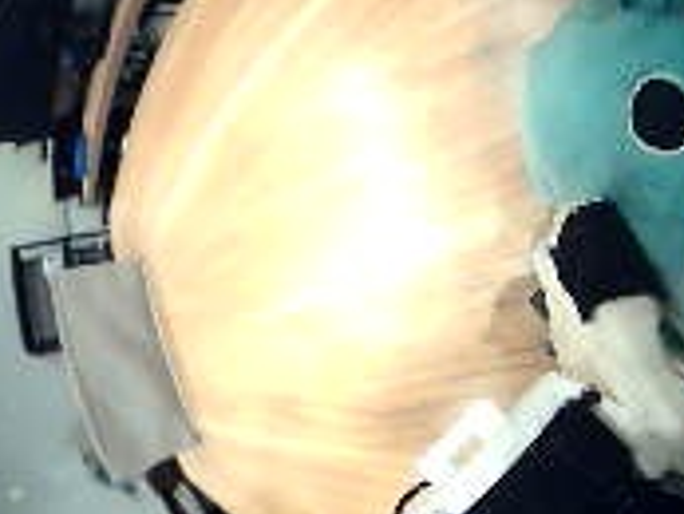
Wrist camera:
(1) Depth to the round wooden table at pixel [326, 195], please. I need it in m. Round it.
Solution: 0.16
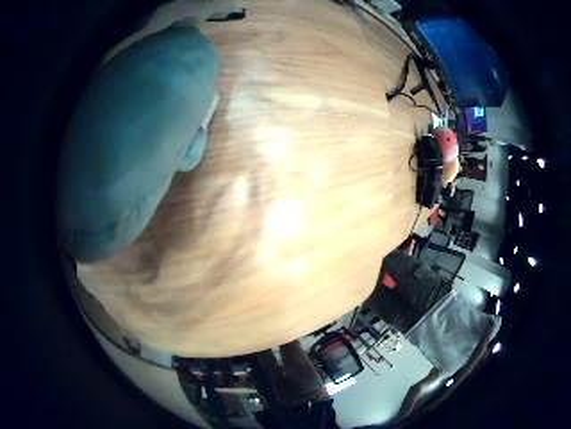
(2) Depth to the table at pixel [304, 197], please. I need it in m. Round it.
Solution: 0.11
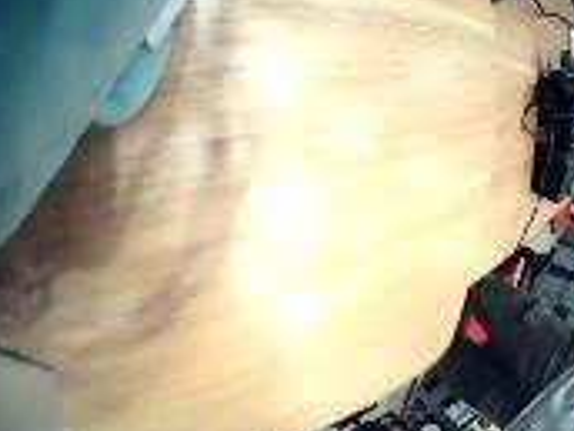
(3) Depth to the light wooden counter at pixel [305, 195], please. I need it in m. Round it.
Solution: 0.11
